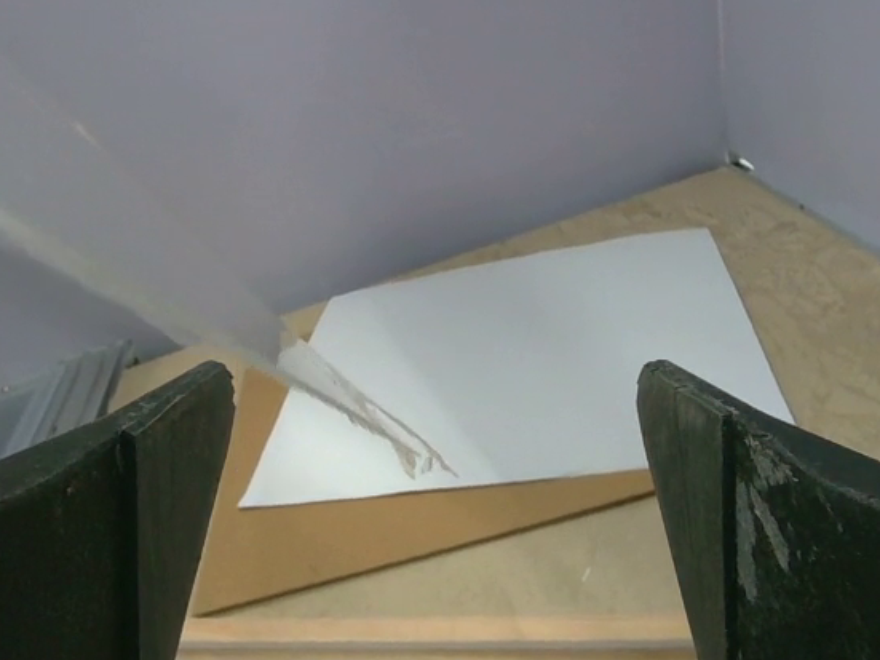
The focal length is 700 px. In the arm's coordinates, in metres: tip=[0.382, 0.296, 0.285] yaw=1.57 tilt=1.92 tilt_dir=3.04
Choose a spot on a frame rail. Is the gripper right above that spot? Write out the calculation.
Frame rail: pixel (424, 643)
Going straight down, the gripper lands: below the image
Gap right in the image ~ -0.080 m
Gap up in the image ~ 0.120 m
Image right, in the arm's axes = (cos(yaw), sin(yaw)) = (cos(1.57), sin(1.57)) = (0.001, 1.000)
Image up, in the arm's axes = (-sin(yaw), cos(yaw)) = (-1.000, 0.001)
Move = gap right * image right + gap up * image up = -0.080 * (0.001, 1.000) + 0.120 * (-1.000, 0.001) = (-0.120, -0.080) m
Goal = tip + move = (0.382, 0.296) + (-0.120, -0.080) = (0.262, 0.216) m
Length of the move = sqrt((-0.120)**2 + (-0.080)**2) = 0.144 m
Lined up (within 0.02 m)? 0.144 >= 0.02, so no
